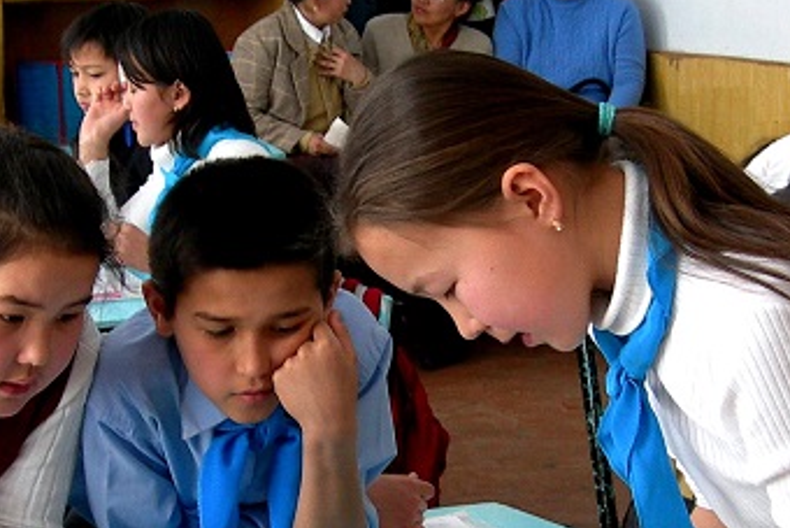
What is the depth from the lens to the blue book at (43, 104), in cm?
693.8
